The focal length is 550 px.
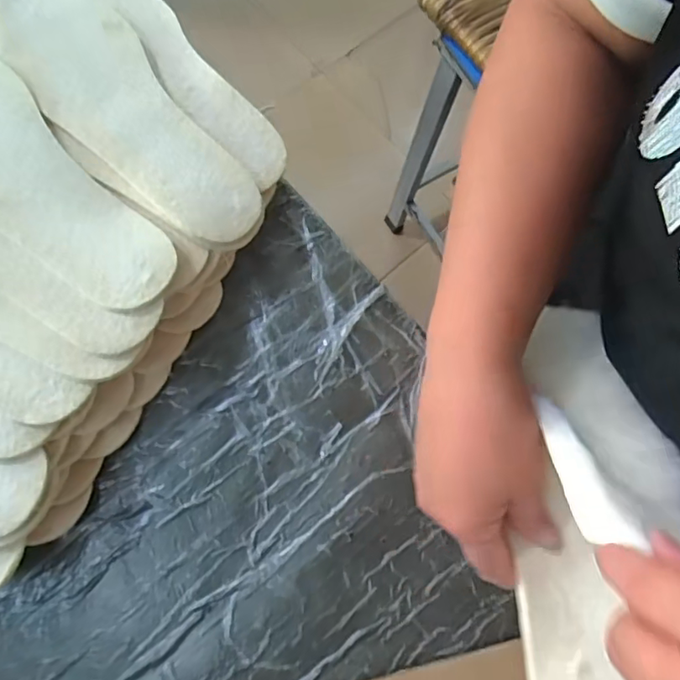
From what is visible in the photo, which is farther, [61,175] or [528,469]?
[61,175]

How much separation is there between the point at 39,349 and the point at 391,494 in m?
0.24

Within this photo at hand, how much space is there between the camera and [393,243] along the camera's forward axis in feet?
4.16

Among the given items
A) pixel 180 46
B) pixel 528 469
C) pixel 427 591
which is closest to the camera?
pixel 528 469

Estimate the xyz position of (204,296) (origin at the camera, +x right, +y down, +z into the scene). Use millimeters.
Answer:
(-97, -31, 390)

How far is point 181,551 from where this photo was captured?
14.19 inches

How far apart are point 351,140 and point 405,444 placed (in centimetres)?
115.1

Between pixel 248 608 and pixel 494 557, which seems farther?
pixel 248 608

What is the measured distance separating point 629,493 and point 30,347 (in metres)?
0.33

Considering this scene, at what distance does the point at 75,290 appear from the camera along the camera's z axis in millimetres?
328

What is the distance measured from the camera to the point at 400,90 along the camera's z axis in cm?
140.1

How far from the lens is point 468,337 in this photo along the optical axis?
27.8 centimetres

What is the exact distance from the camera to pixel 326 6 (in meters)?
1.51

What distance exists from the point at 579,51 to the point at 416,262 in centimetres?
101.3

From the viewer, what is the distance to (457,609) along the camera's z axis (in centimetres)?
36.2

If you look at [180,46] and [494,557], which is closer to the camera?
[494,557]

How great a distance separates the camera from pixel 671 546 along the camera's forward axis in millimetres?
217

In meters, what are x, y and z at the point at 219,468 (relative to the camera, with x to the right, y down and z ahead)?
(-0.082, 0.087, 0.374)

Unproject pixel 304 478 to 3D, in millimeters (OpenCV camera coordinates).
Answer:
(-24, 93, 375)

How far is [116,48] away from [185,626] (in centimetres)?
39.3

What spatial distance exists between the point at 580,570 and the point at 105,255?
1.083 ft

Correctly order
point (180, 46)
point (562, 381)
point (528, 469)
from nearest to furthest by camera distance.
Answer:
point (528, 469), point (562, 381), point (180, 46)

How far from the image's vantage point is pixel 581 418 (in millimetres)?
313
